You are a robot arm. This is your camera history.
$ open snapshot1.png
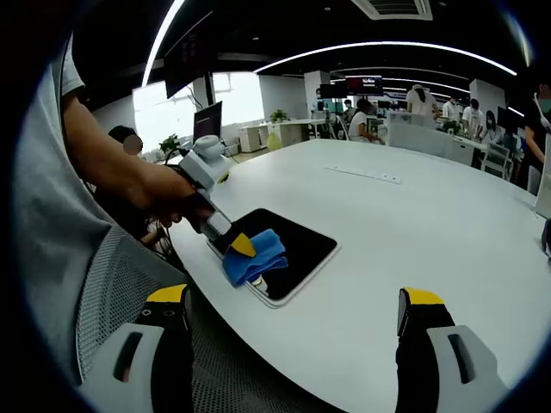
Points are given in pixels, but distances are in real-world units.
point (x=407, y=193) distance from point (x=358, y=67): 554.1 cm
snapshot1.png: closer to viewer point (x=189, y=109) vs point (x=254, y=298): point (x=254, y=298)
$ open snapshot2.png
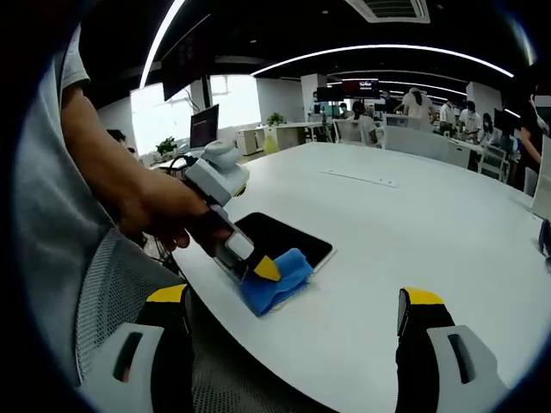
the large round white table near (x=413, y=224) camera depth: 33.6 cm
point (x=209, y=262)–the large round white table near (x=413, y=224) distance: 44.0 cm
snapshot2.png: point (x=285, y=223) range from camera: 40.0 cm
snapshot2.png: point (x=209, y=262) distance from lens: 30.7 cm
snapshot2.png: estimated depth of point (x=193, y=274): 28.1 cm
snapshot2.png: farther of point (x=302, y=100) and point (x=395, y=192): point (x=302, y=100)
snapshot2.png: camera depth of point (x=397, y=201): 42.9 cm
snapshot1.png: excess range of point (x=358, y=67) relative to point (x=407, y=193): 329.5 cm
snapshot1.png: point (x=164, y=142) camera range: 234.7 cm
